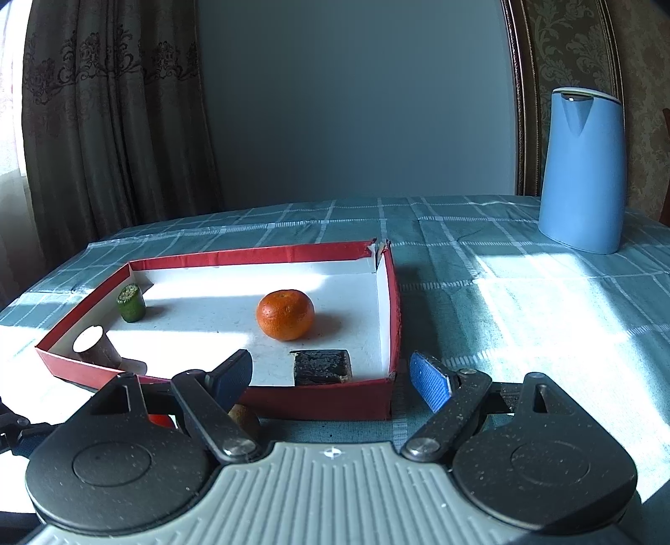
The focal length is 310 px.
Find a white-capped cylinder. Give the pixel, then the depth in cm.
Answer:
(94, 346), 19.1 cm

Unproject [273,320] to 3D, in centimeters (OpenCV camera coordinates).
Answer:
(-4.2, 3.0, 22.7)

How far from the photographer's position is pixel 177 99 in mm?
1029

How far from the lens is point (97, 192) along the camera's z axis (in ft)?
2.469

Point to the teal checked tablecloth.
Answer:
[524, 302]

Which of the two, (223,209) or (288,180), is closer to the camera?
(288,180)

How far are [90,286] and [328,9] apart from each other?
1.149 metres

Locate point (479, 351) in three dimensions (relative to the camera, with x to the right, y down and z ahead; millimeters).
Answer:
(105, 51, 201)

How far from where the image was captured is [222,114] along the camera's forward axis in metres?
1.161

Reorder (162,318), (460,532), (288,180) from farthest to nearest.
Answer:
1. (288,180)
2. (162,318)
3. (460,532)

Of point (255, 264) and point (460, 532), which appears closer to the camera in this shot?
point (460, 532)

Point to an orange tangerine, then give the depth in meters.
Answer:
(286, 315), 0.227 meters

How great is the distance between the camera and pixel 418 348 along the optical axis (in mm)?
216

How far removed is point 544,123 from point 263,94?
39.97 inches

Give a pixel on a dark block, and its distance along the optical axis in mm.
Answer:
(323,367), 165 mm

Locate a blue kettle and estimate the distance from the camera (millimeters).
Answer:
[582,168], 299 millimeters

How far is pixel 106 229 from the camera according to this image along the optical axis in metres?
0.808

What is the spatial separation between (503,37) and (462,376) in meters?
1.081

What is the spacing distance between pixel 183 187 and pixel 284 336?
1173 millimetres

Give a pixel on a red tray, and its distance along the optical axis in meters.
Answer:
(335,396), 0.153 meters

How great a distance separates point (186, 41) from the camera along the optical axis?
3.196ft

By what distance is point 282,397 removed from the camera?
0.156m

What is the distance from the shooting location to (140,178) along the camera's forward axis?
0.915 meters
